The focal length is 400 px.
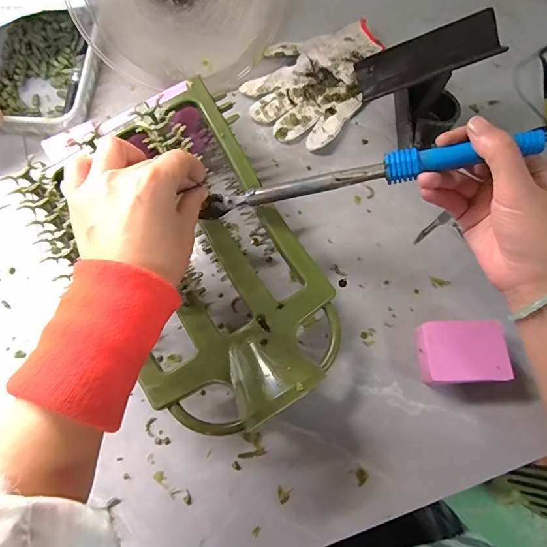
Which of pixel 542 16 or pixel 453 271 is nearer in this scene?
pixel 453 271

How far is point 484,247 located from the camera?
32.1 centimetres

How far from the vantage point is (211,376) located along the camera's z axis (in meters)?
0.33

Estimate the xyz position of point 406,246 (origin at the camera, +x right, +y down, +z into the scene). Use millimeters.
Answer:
(141, -29, 420)

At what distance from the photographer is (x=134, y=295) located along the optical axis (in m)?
0.23

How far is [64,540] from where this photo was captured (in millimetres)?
186

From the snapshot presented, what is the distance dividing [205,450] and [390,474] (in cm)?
16.3

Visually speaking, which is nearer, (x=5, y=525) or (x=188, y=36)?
(x=5, y=525)

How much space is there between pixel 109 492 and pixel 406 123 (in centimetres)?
46.6

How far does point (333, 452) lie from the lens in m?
0.35

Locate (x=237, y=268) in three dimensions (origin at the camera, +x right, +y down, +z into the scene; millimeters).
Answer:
(-32, -4, 354)

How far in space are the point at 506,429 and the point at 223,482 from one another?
0.26m

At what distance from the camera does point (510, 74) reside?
518 mm

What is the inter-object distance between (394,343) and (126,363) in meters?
0.26

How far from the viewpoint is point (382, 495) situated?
1.109 feet

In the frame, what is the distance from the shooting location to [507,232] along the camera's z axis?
0.940 ft

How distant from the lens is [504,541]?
0.94 meters

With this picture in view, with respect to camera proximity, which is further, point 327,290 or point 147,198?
point 327,290

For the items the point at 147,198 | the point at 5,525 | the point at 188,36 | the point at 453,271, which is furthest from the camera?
the point at 188,36

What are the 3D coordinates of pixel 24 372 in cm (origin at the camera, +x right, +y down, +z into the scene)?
(-13.0, 5.2, 20.8)

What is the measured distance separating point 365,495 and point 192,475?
0.15 metres

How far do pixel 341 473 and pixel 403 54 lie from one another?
412 millimetres

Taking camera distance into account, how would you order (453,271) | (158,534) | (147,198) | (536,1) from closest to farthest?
(147,198) < (158,534) < (453,271) < (536,1)
